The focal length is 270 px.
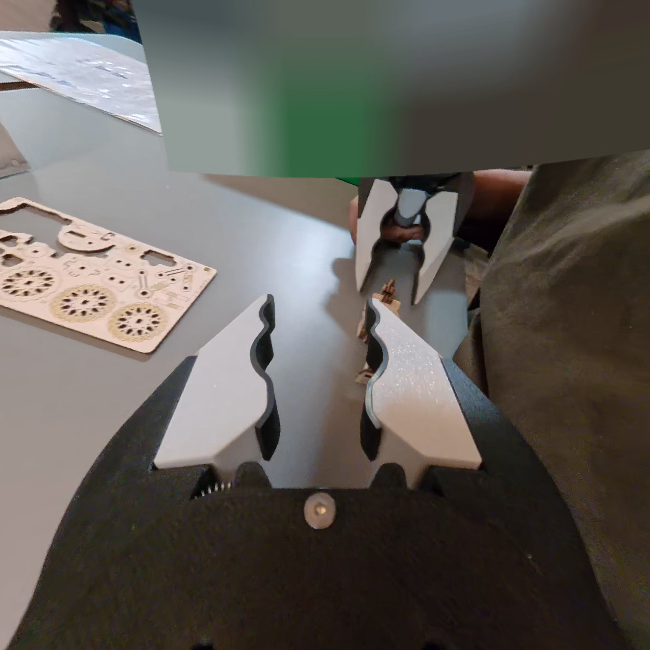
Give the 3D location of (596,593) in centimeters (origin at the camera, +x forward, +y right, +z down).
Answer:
(4.4, 4.4, 4.3)

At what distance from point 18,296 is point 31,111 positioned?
28.4 centimetres

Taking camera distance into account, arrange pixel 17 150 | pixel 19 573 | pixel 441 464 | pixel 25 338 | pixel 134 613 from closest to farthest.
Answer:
pixel 134 613 → pixel 441 464 → pixel 19 573 → pixel 25 338 → pixel 17 150

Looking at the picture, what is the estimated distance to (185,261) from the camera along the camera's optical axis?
0.227m

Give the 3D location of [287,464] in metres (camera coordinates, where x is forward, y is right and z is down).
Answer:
(0.157, -0.022, 0.081)

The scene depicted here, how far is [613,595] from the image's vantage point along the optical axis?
5.17 inches

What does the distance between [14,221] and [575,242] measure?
16.09 inches

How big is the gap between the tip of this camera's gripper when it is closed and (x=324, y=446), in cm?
9.2

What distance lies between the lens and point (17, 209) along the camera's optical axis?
214 mm

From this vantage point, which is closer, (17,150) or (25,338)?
(25,338)

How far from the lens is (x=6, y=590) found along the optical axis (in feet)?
0.339

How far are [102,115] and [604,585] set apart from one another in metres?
0.603

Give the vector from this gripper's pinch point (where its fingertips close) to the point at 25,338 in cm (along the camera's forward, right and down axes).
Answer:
(0.6, -17.5, 2.2)

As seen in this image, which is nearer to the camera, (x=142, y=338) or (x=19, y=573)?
(x=19, y=573)

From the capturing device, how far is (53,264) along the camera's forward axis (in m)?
0.191

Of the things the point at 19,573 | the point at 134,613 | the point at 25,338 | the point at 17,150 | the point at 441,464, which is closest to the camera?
the point at 134,613

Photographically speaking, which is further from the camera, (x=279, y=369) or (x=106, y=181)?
(x=106, y=181)

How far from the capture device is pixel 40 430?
0.135m

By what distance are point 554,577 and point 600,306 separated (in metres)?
0.184

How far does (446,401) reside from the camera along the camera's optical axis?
3.02 inches

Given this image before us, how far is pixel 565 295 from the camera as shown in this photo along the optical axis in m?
0.187

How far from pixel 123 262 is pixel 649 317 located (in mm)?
335

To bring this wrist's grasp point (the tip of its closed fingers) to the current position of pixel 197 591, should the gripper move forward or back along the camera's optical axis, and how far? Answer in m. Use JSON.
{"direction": "back", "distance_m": 0.112}

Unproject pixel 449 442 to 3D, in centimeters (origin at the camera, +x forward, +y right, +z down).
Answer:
(6.6, 3.0, 2.9)

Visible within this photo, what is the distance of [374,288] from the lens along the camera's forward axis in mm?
280

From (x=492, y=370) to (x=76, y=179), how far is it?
1.341 ft

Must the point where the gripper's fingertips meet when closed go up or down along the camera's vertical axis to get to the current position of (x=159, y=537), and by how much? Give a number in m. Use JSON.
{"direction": "down", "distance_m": 0.051}
